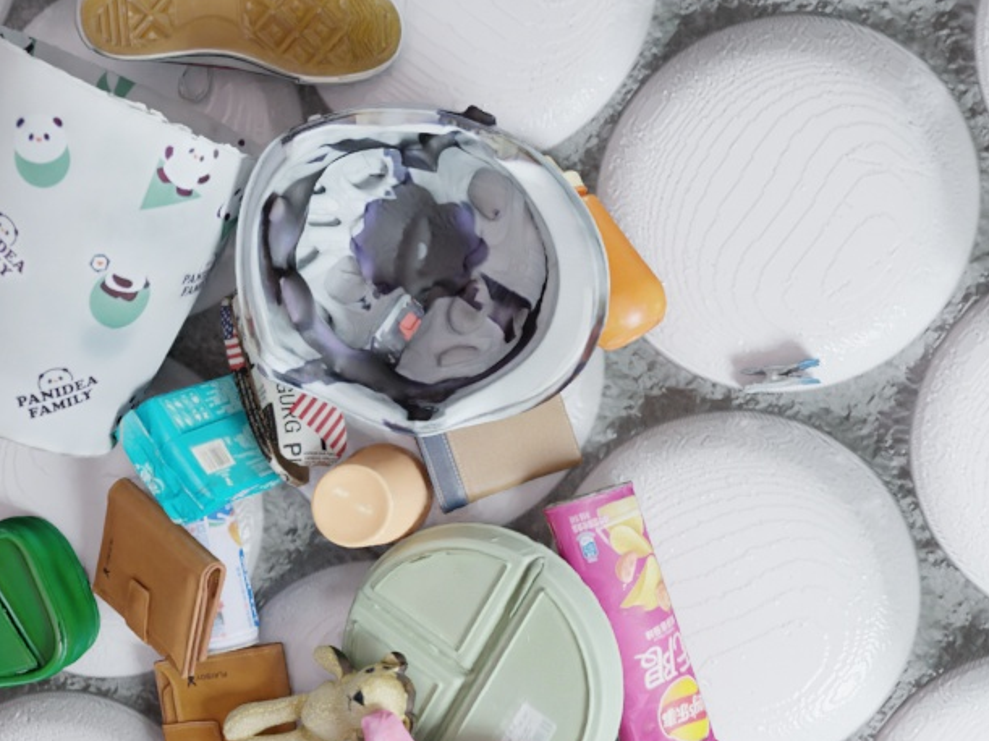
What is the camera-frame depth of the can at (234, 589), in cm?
115.6
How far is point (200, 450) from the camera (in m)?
1.088
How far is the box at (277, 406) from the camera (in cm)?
110.9
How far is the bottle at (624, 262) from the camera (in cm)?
108.1
